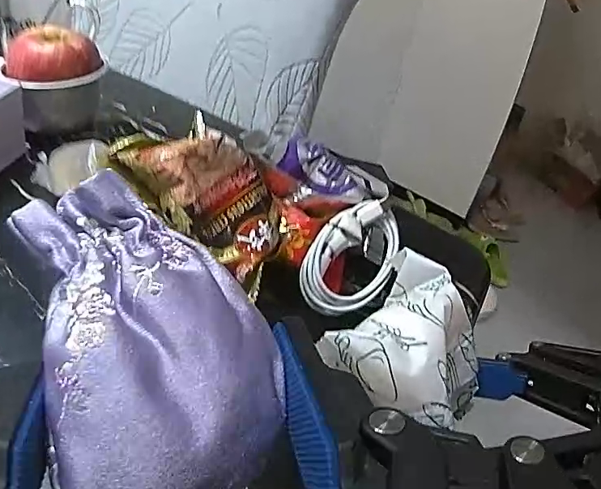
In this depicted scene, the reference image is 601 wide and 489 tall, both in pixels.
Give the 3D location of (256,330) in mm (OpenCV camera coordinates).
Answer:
(-9, 18, 102)

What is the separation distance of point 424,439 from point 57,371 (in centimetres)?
6.6

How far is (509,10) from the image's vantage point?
134.1cm

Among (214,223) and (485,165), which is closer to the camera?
(214,223)

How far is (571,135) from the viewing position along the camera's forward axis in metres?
2.334

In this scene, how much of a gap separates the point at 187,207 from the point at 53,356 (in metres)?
0.146

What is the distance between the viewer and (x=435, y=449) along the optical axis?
0.259 ft

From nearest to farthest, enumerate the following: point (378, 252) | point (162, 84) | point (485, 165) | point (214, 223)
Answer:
point (214, 223), point (378, 252), point (162, 84), point (485, 165)

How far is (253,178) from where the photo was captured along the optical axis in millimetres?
253

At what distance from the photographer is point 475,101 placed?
1542 millimetres

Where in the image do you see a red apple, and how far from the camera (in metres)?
(53, 52), 0.324 metres

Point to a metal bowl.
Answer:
(60, 100)

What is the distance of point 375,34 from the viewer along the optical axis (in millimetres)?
1550

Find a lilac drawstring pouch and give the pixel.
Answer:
[150, 362]

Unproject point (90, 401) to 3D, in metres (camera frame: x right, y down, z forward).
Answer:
(-0.035, 0.028, 0.078)

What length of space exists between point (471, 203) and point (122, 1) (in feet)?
4.803

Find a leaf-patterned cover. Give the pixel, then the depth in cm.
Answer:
(211, 4), 55.9 cm

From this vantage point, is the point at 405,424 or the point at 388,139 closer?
the point at 405,424

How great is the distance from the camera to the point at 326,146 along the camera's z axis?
1848 millimetres

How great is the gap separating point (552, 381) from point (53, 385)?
19.9 cm

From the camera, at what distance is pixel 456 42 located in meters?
1.460
